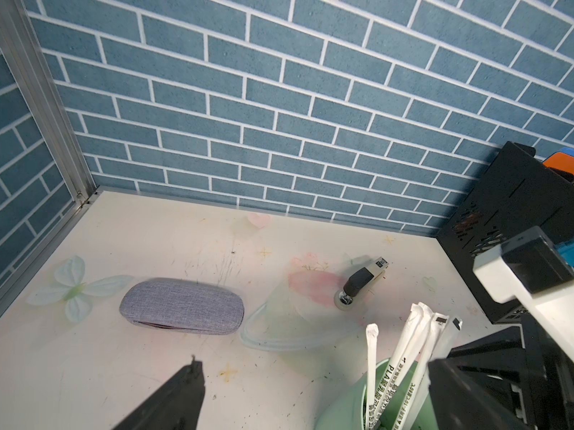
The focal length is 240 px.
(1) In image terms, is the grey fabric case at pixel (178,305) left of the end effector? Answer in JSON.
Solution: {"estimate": true}
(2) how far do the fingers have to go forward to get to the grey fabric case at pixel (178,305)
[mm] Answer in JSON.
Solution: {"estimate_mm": 195}
